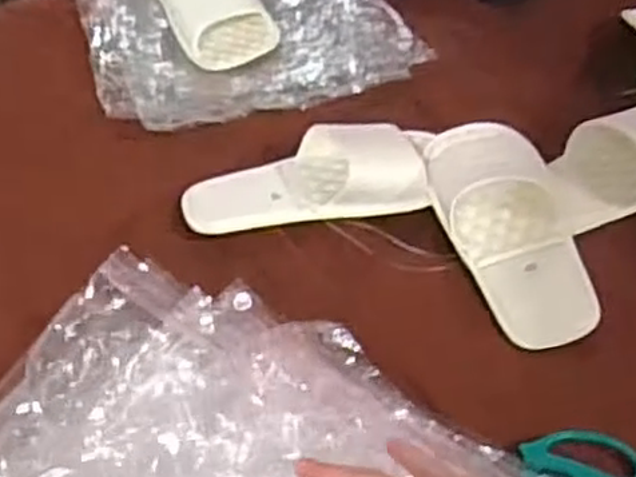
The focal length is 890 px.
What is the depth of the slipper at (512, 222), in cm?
72.9
